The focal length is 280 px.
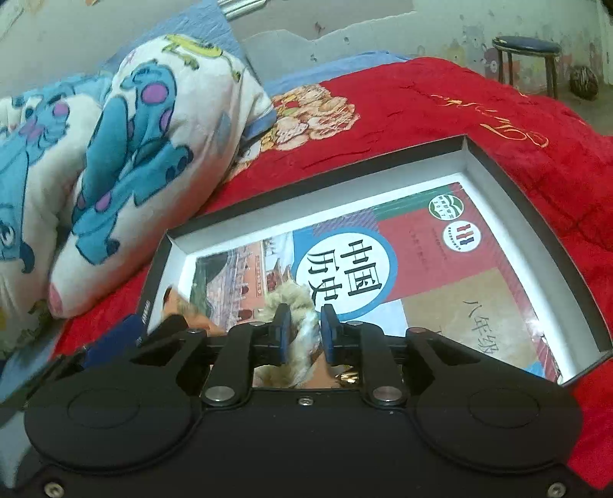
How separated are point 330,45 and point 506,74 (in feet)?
2.762

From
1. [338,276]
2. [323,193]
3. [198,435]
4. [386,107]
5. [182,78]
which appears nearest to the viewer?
[198,435]

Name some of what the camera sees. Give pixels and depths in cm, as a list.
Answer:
- cream fluffy scrunchie (299,307): 14.0 cm
- book (422,245): 20.0 cm
- shallow black box (498,169): 18.0 cm
- red bedspread (441,107): 32.9 cm

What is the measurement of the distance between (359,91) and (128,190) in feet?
1.351

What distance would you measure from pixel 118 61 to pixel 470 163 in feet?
3.736

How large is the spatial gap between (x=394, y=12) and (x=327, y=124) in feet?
2.926

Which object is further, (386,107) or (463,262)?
(386,107)

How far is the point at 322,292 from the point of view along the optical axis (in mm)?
207

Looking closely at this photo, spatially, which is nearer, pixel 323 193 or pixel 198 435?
pixel 198 435

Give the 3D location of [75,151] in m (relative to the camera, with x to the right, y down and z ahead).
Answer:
(-0.305, -0.119, 0.273)

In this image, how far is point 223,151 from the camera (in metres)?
0.363

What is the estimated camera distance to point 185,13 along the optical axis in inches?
27.16

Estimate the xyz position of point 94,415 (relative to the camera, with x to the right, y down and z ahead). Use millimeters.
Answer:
(-44, 36, 38)

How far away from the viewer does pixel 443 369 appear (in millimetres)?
61

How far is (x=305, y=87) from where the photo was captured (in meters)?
0.567

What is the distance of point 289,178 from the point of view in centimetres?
33.7

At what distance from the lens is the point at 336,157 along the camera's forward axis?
0.327 meters

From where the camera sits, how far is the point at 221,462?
36 millimetres
